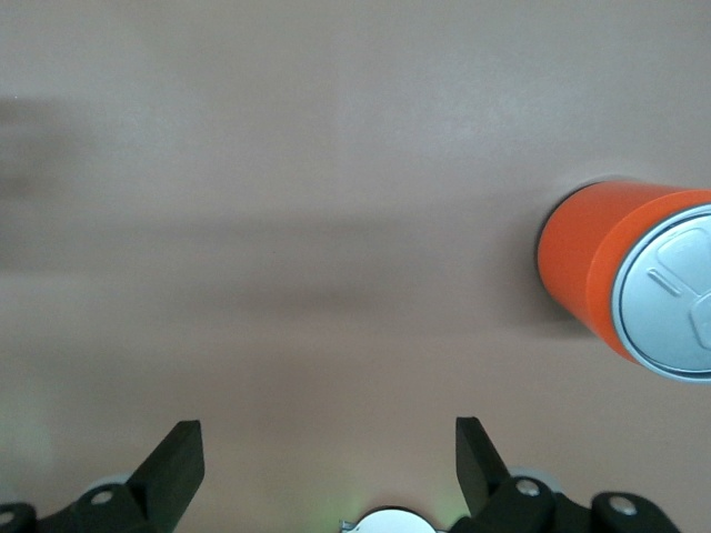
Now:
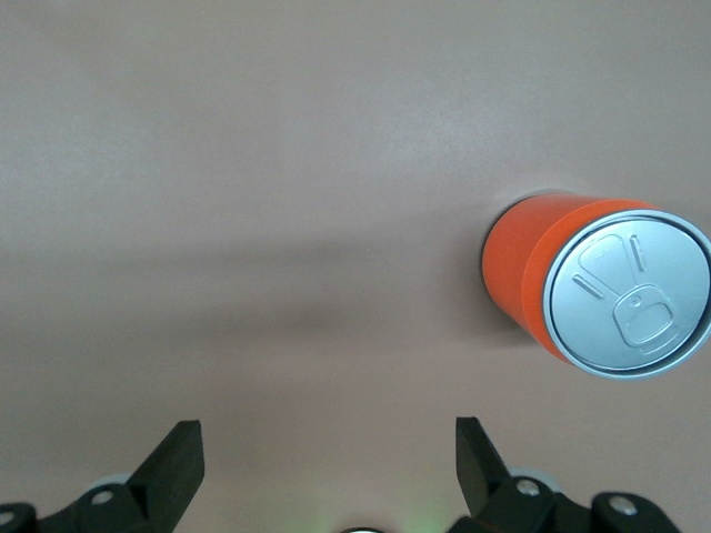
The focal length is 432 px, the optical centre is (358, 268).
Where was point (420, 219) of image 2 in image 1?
[475, 202]
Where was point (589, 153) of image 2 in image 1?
[665, 138]
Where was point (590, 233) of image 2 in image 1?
[672, 226]
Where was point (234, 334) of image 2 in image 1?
[279, 310]
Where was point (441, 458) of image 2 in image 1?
hidden
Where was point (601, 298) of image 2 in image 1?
[678, 295]
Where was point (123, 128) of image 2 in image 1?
[178, 97]
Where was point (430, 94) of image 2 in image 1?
[495, 70]
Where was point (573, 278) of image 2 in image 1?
[648, 272]
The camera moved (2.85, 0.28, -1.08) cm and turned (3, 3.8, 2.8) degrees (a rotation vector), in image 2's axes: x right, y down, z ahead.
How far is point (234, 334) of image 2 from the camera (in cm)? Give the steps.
Same point in image 1: (279, 310)
Lens distortion: small
Without the rotation = (279, 310) rotated by (-3, -3.8, -2.8) degrees = (251, 338)
Disparity in x = 251 - 234 = 17 px
Pixels from centre = 251 - 358 = -107 px
Depth = (focal length × move right - pixels from centre × move ahead) / disparity = (432 × 2.85 - (-107) × (-1.08)) / 17 = (1231.2 - 115.56) / 17 = 1115.64 / 17 = 65.6 cm
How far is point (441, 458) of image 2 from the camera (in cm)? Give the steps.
Same point in image 1: hidden, so can't triangulate
Depth by eye ≈ 67.0 cm
